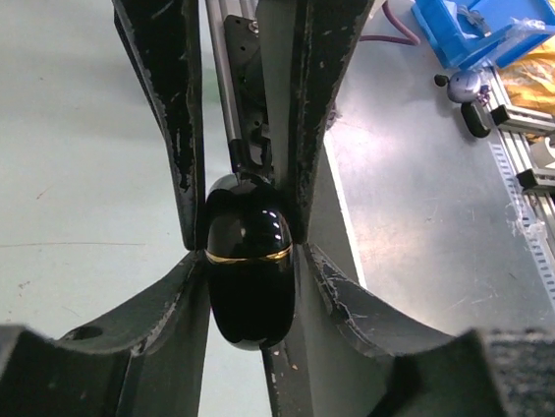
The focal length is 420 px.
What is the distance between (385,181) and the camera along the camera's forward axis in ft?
1.741

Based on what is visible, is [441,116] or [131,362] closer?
[131,362]

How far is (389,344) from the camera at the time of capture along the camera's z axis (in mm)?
66

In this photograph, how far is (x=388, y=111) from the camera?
588mm

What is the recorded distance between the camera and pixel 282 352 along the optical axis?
1.247ft

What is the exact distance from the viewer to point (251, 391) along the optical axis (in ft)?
1.167

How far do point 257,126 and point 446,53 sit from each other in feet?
1.368

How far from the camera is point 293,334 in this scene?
1.284 ft

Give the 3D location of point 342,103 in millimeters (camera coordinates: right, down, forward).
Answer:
(83, -135, 546)

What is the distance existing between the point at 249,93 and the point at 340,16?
15.03 inches

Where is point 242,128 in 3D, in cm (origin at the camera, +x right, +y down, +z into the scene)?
(-3.8, -8.5, 44.5)

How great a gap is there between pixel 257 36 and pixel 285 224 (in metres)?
0.439

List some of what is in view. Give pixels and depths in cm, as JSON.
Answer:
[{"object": "charging case", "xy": [249, 297], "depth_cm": 10.6}, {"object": "blue bin", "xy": [486, 8], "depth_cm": 80.8}]

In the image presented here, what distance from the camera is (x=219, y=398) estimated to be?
0.340 meters

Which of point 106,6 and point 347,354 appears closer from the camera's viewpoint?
point 347,354

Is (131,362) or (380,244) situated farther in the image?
(380,244)

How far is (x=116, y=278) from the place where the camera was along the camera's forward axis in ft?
1.096

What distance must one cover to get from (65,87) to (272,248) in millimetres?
347
